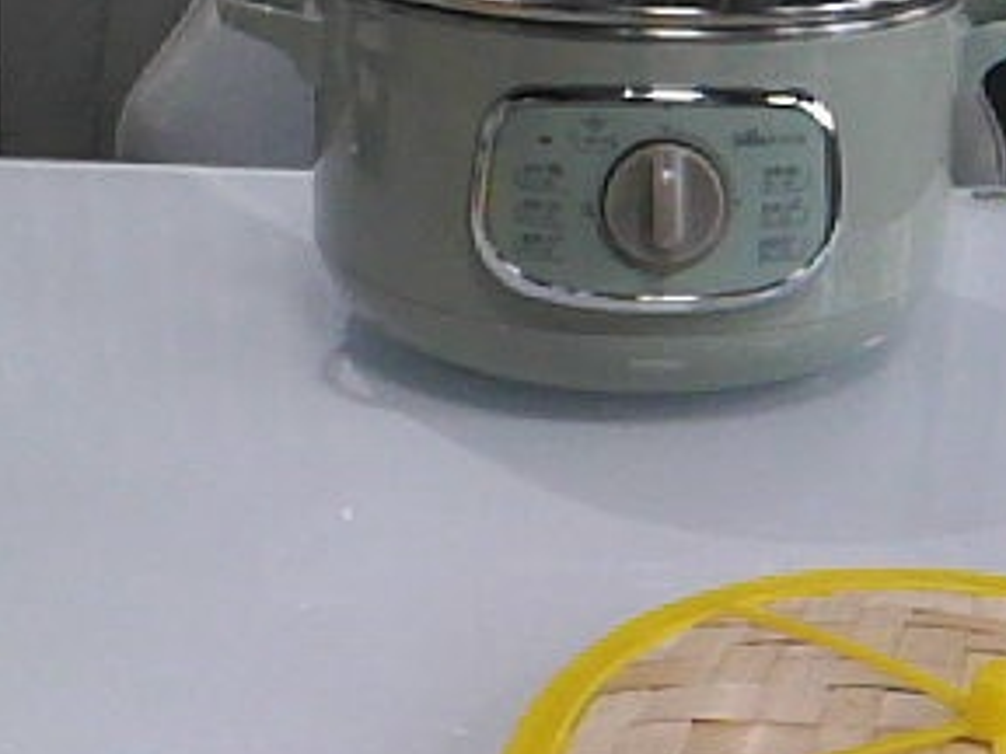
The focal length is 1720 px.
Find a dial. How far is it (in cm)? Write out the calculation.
Pixel: (665, 207)
Opposite edges: (665, 141), (665, 270)
Size in the image = 270 - 141 = 129 px
Real size ≈ 4.1 cm
Distance from the camera = focal length × real size / size in the image = 1720 × 4.1 / 129 = 54.7 cm
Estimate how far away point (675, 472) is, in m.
0.576
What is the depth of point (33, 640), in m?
0.472
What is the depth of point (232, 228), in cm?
78.2
